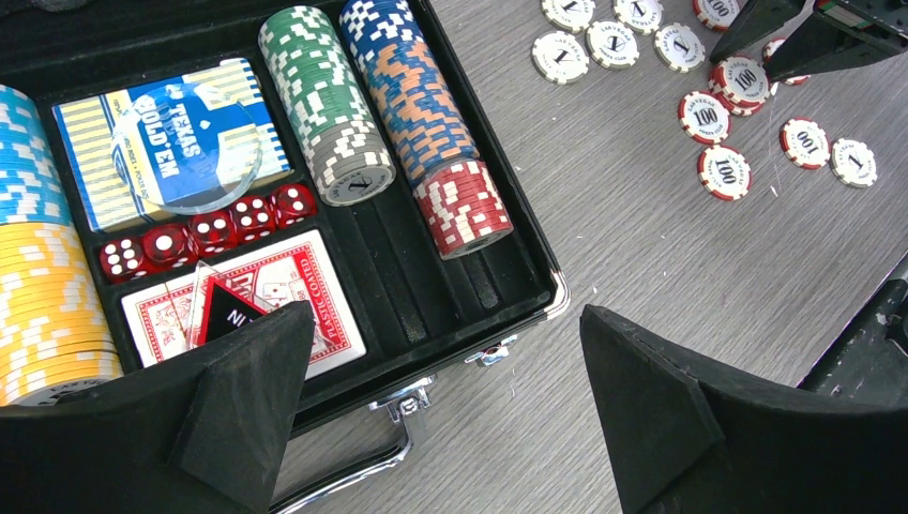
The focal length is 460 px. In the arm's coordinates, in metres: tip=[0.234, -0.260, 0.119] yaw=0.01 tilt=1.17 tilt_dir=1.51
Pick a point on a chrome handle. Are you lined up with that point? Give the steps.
Chrome handle: at (405, 404)
Spot straight below the gripper: (419, 340)
Error right in the image ~ -0.005 m
Error up in the image ~ -0.028 m
Image right, in the arm's axes = (cos(yaw), sin(yaw)) = (cos(0.01), sin(0.01)) = (1.000, 0.010)
Image up, in the arm's axes = (-sin(yaw), cos(yaw)) = (-0.010, 1.000)
Move = error right * image right + error up * image up = -0.005 * (1.000, 0.010) + (-0.028) * (-0.010, 1.000) = (-0.005, -0.028) m
Target = tip + move = (0.234, -0.260) + (-0.005, -0.028) = (0.229, -0.288) m
Length of the move = sqrt((-0.005)**2 + (-0.028)**2) = 0.028 m
Lined up (within 0.02 m)? 0.028 >= 0.02, so no
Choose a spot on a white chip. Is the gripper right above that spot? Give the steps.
White chip: at (609, 38)
Spot straight below the gripper: (419, 340)
Error right in the image ~ 0.129 m
Error up in the image ~ 0.213 m
Image right, in the arm's axes = (cos(yaw), sin(yaw)) = (cos(0.01), sin(0.01)) = (1.000, 0.010)
Image up, in the arm's axes = (-sin(yaw), cos(yaw)) = (-0.010, 1.000)
Move = error right * image right + error up * image up = 0.129 * (1.000, 0.010) + 0.213 * (-0.010, 1.000) = (0.127, 0.214) m
Target = tip + move = (0.234, -0.260) + (0.127, 0.214) = (0.361, -0.046) m
Length of the move = sqrt(0.127**2 + 0.214**2) = 0.249 m
Lined up (within 0.02 m)? 0.249 >= 0.02, so no
